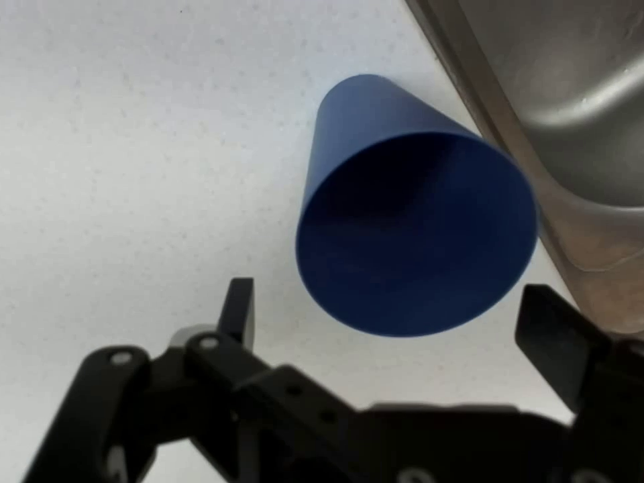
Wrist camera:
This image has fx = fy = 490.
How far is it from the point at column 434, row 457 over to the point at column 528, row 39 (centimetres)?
49.3 centimetres
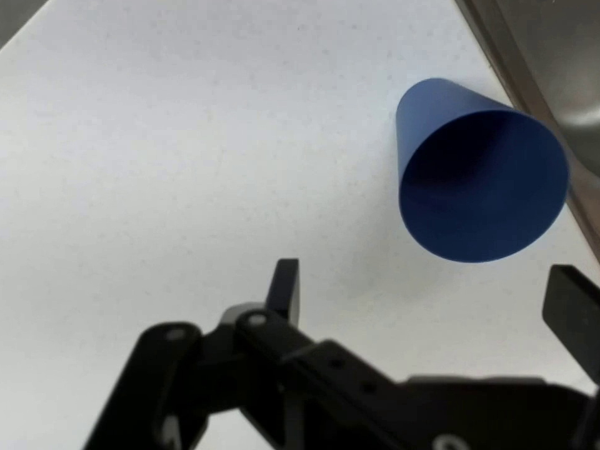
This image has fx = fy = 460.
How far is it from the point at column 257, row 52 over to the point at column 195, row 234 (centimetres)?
17.6 centimetres
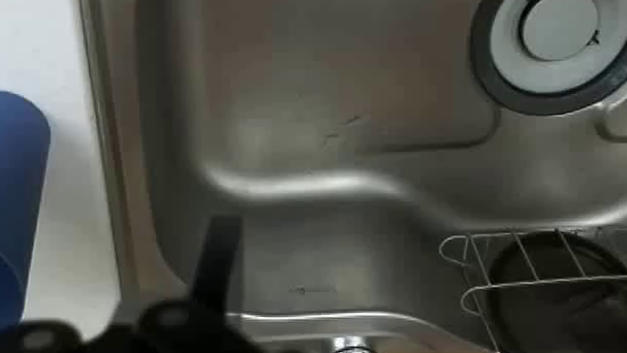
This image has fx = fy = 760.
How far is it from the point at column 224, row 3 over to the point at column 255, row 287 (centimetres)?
25.0 centimetres
